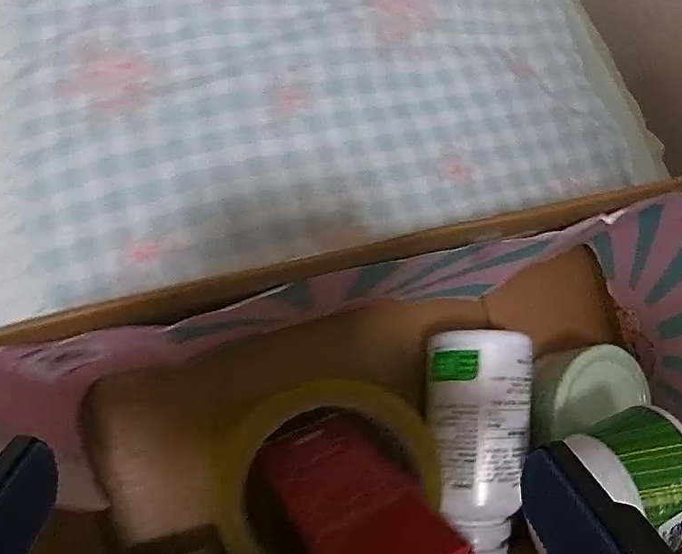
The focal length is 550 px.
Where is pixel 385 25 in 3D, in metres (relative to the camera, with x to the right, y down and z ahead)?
(0.030, -0.156, 0.320)

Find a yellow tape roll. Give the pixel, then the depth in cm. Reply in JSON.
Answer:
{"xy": [328, 396], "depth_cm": 21.9}

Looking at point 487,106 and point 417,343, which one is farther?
point 487,106

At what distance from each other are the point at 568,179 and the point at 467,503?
20.7cm

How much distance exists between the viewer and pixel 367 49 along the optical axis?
311 millimetres

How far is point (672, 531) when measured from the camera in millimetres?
163

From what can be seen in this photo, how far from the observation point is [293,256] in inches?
10.56

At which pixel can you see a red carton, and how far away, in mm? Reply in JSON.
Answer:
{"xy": [373, 546], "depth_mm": 162}

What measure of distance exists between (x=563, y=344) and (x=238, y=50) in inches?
9.52

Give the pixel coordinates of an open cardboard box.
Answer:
(292,283)

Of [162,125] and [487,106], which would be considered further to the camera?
[487,106]

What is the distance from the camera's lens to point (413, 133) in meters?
0.302

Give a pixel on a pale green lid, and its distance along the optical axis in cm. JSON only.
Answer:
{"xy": [593, 382], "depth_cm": 24.6}

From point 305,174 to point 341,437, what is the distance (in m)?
0.134

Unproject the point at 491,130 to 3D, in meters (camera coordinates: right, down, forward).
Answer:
(0.091, -0.087, 0.316)

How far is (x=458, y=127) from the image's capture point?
31.1 cm

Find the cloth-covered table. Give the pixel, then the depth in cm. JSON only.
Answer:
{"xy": [256, 4], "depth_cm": 30.3}

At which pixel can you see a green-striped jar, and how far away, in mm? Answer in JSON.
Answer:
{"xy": [656, 465], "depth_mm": 175}

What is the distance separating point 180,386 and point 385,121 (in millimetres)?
177

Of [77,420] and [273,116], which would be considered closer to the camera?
[77,420]

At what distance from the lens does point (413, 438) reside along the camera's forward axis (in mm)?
221

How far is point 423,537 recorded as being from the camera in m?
0.160

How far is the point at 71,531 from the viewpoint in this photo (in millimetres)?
175
